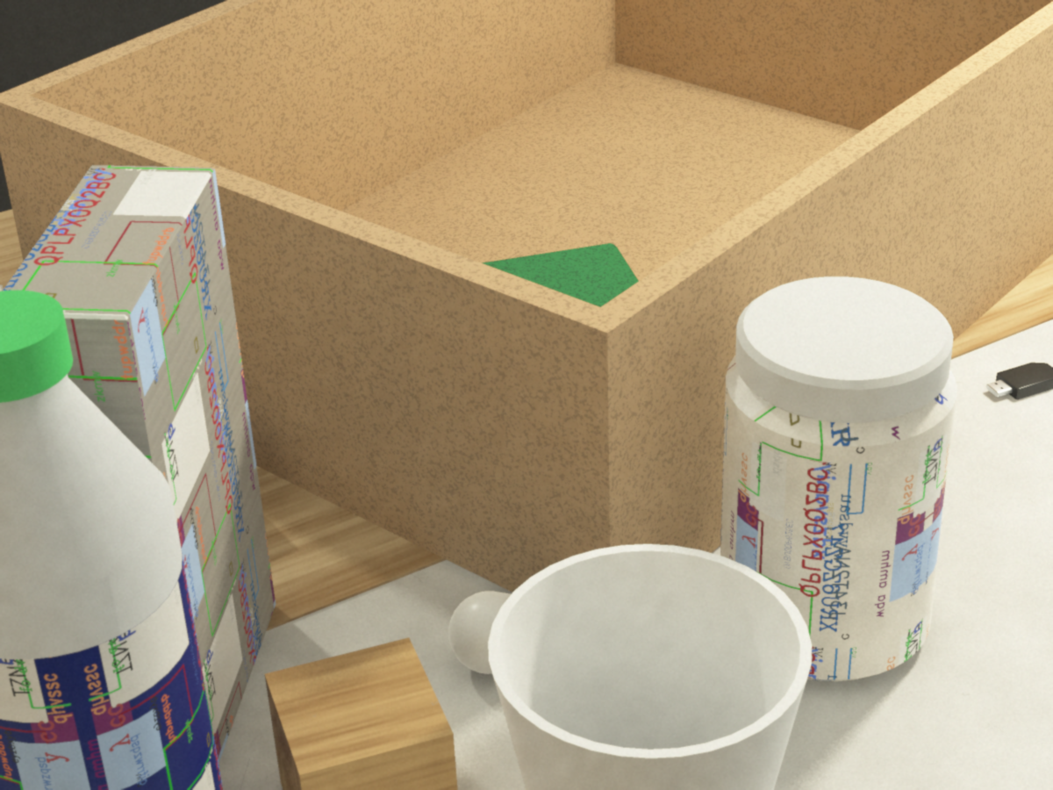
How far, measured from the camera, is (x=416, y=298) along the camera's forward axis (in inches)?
23.30

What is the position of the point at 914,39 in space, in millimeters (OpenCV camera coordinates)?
(188, -173, 882)

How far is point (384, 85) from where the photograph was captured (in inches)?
34.11

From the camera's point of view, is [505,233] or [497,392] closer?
[497,392]

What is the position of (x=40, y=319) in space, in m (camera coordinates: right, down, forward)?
(-0.114, -0.018, 0.426)

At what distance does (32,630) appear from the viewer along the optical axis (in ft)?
1.429

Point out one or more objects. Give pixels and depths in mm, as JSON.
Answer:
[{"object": "plug", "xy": [1023, 380], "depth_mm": 724}, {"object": "jar", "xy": [841, 463], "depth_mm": 534}]

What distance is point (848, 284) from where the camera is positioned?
0.570 meters

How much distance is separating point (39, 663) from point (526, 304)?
191 mm

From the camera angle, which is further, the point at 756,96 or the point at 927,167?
the point at 756,96

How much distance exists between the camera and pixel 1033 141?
756mm

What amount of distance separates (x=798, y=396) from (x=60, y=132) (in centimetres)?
31.3

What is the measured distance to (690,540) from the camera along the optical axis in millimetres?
628

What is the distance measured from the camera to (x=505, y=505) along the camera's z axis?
24.05 inches

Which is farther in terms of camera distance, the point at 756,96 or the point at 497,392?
the point at 756,96

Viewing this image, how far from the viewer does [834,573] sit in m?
0.557

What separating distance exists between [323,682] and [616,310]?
141 mm

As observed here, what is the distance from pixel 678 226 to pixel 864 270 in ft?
0.619
